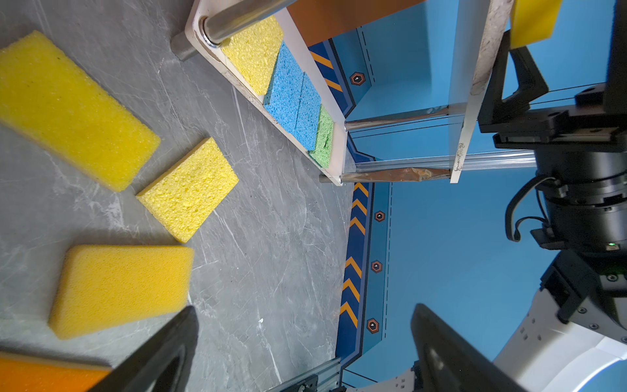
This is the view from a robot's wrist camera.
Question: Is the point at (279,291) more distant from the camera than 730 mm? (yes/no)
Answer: No.

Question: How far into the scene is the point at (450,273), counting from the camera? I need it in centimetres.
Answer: 75.9 cm.

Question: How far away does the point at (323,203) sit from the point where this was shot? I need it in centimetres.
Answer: 68.8 cm.

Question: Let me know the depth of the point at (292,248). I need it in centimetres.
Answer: 52.7 cm.

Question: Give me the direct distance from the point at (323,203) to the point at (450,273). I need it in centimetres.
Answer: 50.7 cm.

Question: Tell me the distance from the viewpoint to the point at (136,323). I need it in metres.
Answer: 0.247 m.

